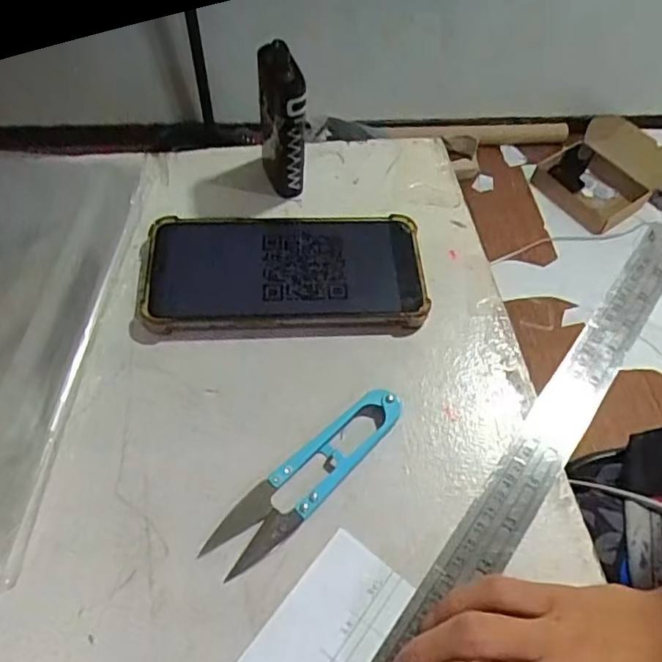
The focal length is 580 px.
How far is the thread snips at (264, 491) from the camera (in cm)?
29.1
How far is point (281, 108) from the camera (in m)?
0.346
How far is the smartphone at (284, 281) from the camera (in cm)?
35.1
